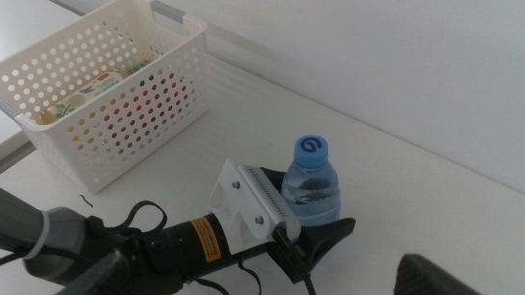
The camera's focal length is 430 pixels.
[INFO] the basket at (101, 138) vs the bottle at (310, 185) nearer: the bottle
